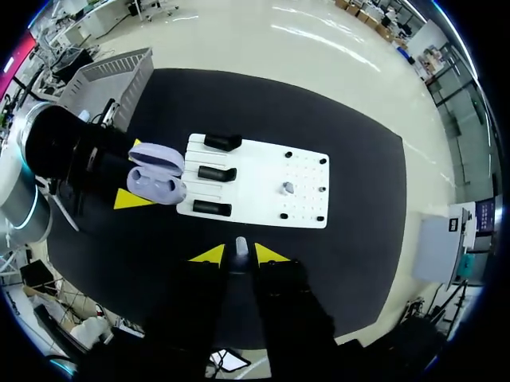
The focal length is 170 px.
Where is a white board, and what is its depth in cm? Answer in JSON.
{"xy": [257, 198], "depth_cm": 30.8}
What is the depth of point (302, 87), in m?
0.374
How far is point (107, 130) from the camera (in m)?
0.126
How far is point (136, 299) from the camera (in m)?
0.248
